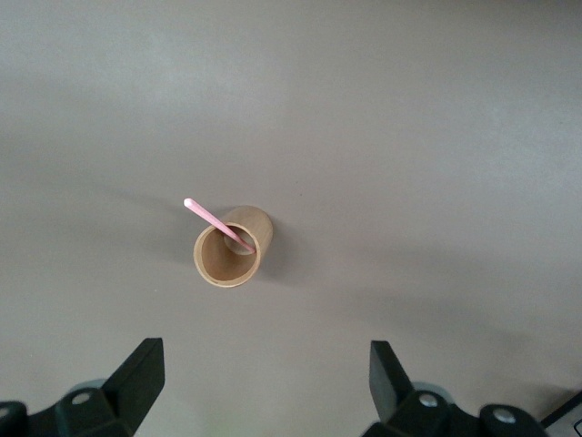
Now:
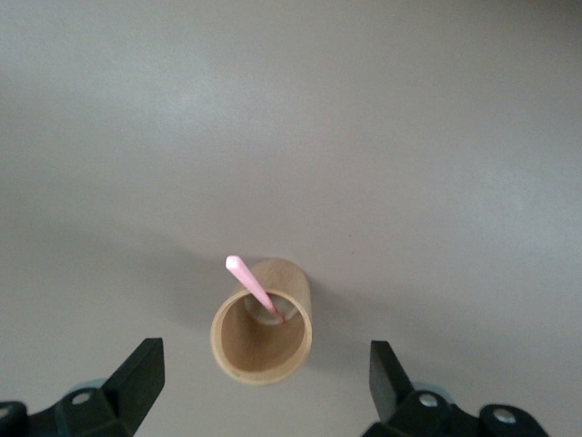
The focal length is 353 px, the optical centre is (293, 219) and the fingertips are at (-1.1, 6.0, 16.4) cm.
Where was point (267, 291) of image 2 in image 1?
[227, 224]
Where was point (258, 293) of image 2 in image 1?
[218, 225]
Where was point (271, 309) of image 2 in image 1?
[236, 238]
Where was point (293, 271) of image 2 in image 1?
[254, 212]
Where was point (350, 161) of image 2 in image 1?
[292, 122]
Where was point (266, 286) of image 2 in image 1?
[226, 220]
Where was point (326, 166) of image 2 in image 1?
[274, 127]
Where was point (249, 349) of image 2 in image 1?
[226, 268]
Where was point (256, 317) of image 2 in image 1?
[235, 250]
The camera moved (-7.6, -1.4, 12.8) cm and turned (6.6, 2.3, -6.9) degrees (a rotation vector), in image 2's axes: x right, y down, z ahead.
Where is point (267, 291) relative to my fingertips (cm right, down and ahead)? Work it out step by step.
Match in image 1: (227, 224)
Lens distortion: small
Without the rotation = (227, 224) rotated by (-6.6, -2.3, 6.9) degrees = (209, 256)
Shift in x = 209 - 267 = -58 px
Pixels from centre = 209 - 293 = -84 px
Depth = (focal length · move right - pixels from centre · move ahead) / shift = (353 · (-7.6) - (-84) · 12.8) / (-58) = (-2682.8 - (-1075.2)) / (-58) = -1607.6 / (-58) = 27.7 cm
Right of the camera = (x - centre x) · depth / focal length = (267 - 293) · 27.7 / 353 = -2.0 cm
Down from the camera = (y - centre y) · depth / focal length = (291 - 219) · 27.7 / 353 = 5.6 cm
Offset = (right, down, depth) - fingertips = (-2.0, 5.6, 27.7) - (-1.1, 6.0, 16.4) = (-0.9, -0.4, 11.3) cm
Between the fingers? no
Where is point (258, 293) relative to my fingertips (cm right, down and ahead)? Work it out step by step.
Match in image 1: (218, 225)
Lens distortion: small
Without the rotation = (218, 225) rotated by (-6.6, -2.3, 6.9) degrees = (200, 256)
Shift in x = 200 - 258 = -58 px
Pixels from centre = 200 - 293 = -93 px
Depth = (focal length · move right - pixels from centre · move ahead) / shift = (353 · (-7.6) - (-93) · 12.8) / (-58) = (-2682.8 - (-1190.4)) / (-58) = -1492.4 / (-58) = 25.7 cm
Right of the camera = (x - centre x) · depth / focal length = (258 - 293) · 25.7 / 353 = -2.5 cm
Down from the camera = (y - centre y) · depth / focal length = (293 - 219) · 25.7 / 353 = 5.4 cm
Offset = (right, down, depth) - fingertips = (-2.5, 5.4, 25.7) - (-1.1, 6.0, 16.4) = (-1.4, -0.6, 9.3) cm
Between the fingers? no
